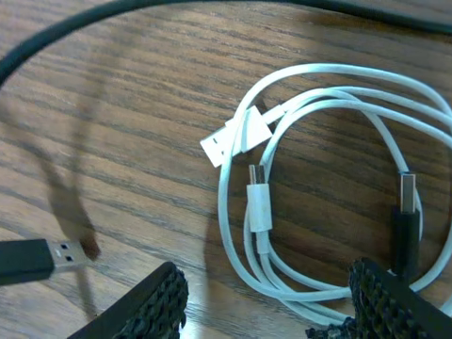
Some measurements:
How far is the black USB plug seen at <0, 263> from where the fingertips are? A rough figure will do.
That's about 7 centimetres.

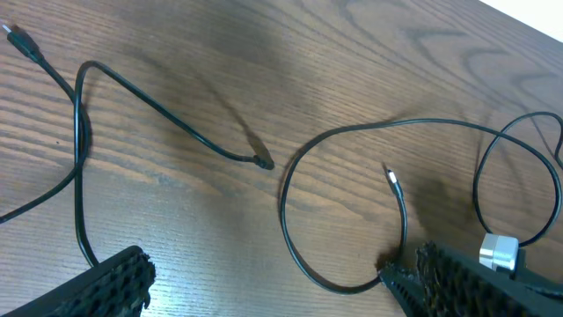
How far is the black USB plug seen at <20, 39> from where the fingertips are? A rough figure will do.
That's about 28 centimetres.

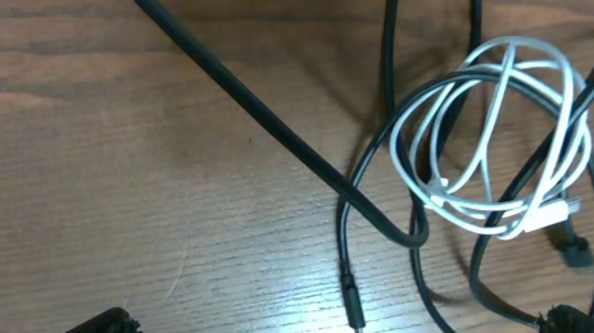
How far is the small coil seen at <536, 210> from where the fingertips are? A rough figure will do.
That's about 11 centimetres.

